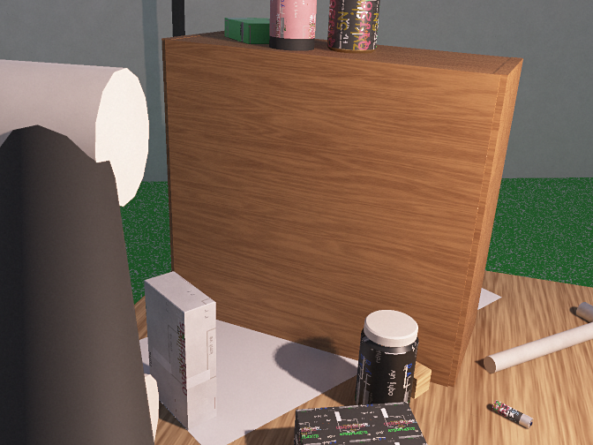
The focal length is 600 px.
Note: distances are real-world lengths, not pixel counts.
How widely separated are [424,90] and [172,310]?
0.391 metres

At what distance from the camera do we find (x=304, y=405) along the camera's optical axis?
78.8cm

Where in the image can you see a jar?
(386, 358)

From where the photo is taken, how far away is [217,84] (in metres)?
0.825

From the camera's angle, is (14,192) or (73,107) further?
(73,107)

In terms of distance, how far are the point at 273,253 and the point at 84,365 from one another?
562mm

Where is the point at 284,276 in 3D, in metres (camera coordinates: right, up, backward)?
(-0.017, -0.080, -0.887)

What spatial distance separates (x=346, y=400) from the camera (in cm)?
80.0

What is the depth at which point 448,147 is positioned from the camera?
2.366ft

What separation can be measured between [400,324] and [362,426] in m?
0.139

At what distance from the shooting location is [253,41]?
0.830 meters

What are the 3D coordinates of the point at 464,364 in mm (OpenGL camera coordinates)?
(248, -209, -885)

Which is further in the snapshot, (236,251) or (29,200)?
(236,251)

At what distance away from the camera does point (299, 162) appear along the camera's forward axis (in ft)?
2.667

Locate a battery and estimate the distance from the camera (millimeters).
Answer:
(513,414), 769 millimeters

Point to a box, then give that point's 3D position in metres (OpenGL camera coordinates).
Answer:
(248, 29), at (-0.065, 0.262, -0.821)

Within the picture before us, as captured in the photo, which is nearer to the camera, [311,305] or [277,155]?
[277,155]

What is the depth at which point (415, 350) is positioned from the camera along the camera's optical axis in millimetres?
736

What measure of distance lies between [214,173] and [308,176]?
14.8cm

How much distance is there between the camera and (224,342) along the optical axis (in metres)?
0.914

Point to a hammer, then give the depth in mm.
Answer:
[567,339], 919 mm
